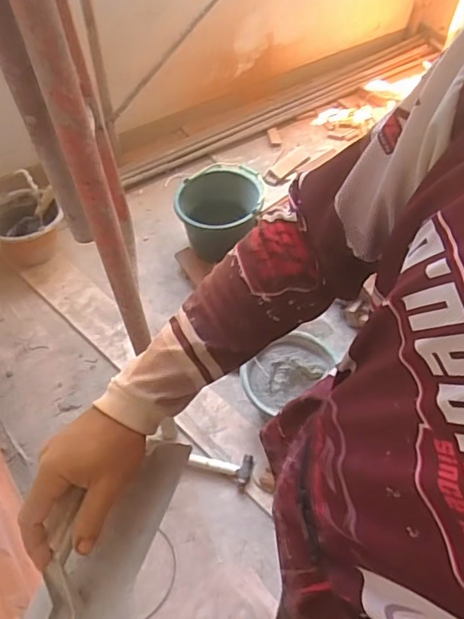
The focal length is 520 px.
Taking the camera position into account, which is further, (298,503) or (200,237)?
(200,237)

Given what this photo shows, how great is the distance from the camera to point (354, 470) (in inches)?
14.92

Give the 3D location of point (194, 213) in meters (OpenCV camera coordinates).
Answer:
(-0.137, -0.349, 1.857)

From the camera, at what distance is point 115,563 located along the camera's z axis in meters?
0.44

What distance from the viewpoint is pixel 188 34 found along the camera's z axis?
1.88 metres

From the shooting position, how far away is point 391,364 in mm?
330

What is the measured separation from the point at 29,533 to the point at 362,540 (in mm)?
249

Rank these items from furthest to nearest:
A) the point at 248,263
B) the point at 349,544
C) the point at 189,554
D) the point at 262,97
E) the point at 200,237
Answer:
1. the point at 262,97
2. the point at 200,237
3. the point at 189,554
4. the point at 248,263
5. the point at 349,544

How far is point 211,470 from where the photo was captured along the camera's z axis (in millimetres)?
1413

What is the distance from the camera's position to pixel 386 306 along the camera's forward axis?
327 millimetres

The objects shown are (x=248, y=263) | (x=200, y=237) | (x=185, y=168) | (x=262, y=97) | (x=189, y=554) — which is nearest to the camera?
(x=248, y=263)

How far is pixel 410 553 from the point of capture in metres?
0.33

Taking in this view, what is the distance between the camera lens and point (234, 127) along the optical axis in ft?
7.47

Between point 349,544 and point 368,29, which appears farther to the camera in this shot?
point 368,29

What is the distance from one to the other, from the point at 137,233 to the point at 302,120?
3.239 feet

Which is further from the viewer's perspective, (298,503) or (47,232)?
(47,232)

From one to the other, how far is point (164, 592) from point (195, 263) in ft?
3.17

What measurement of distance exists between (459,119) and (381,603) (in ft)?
1.05

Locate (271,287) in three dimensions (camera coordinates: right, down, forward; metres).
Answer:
(0.034, -0.020, 0.451)

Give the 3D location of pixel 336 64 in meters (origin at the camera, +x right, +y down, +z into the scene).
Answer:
(0.511, -1.195, 2.499)

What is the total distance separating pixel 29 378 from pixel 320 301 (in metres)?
1.28

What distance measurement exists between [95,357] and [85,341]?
65mm

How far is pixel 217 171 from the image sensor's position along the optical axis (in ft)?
5.87
